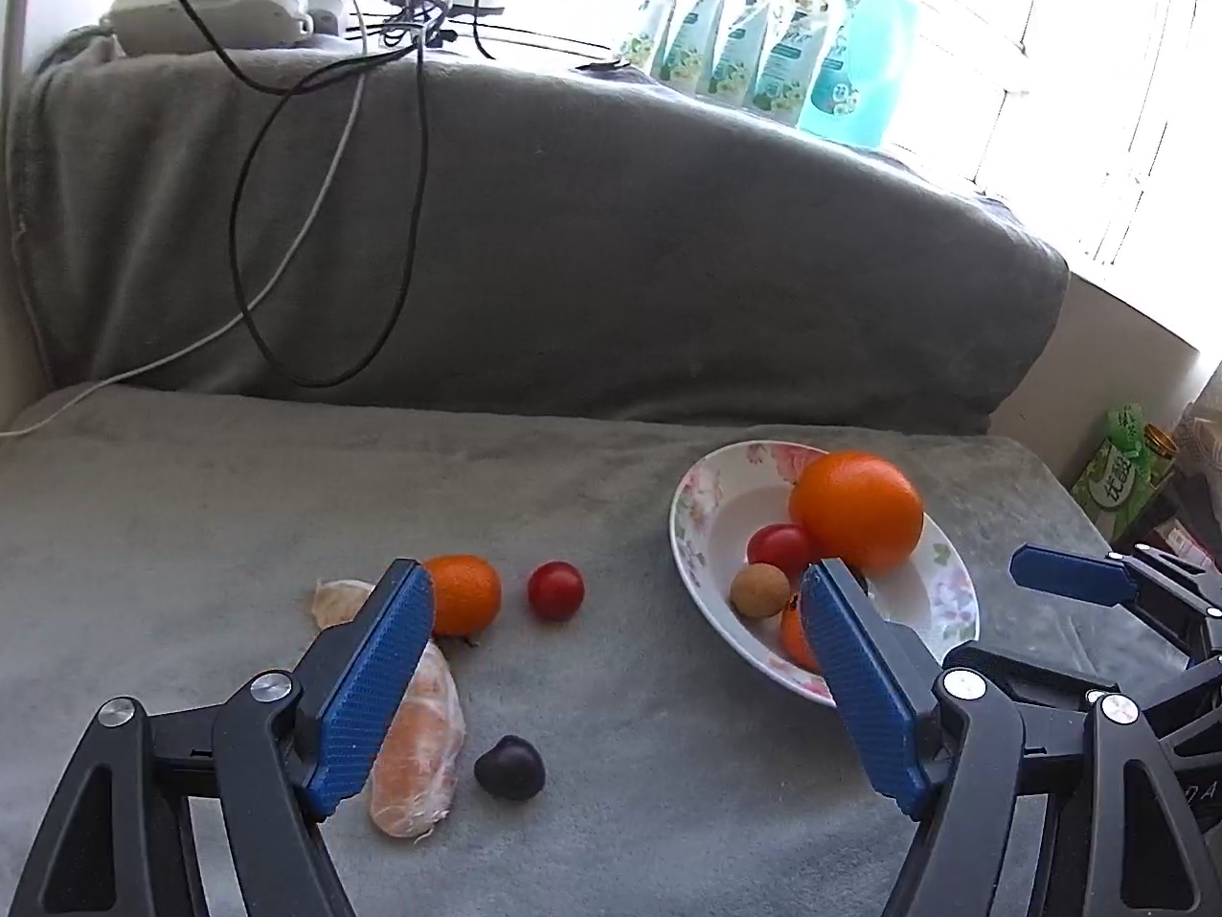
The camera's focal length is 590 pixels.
Prompt: Which sits closer to the camera, the dark cherry or the cherry tomato, in this frame?
Response: Going with the dark cherry.

Prompt: For a 0.54 inches opening, is the cherry tomato narrow enough? Answer yes or no.
Response: No

Prompt: What distance separates the mandarin at (x=464, y=593) from the power strip at (x=218, y=4) (inches)?
Response: approx 12.7 inches

Prompt: What is the depth value of the power strip (inches)?
Response: The camera is 7.9 inches from the power strip.

